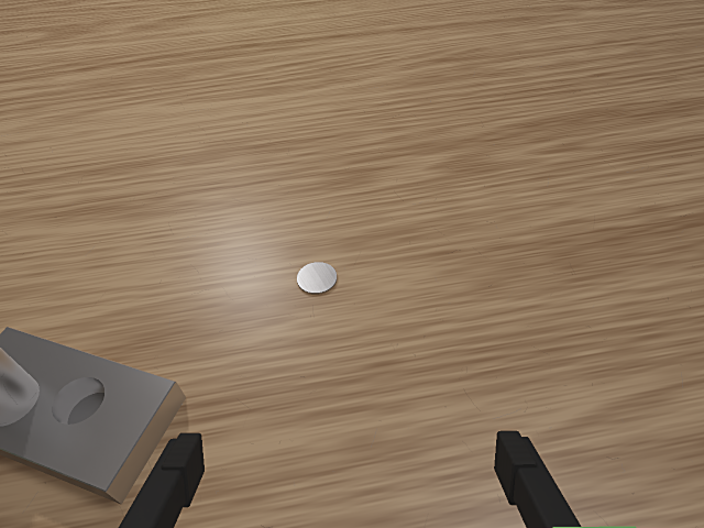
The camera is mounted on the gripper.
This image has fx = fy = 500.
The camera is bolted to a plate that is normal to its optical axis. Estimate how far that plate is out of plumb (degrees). About 49 deg
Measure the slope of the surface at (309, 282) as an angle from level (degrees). About 0 deg
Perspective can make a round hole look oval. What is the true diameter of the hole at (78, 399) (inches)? About 1.0 in
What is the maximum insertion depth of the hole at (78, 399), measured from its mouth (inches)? About 0.7 in
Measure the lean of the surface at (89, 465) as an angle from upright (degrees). About 90 deg
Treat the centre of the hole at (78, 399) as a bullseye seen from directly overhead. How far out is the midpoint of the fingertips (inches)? About 5.7 in
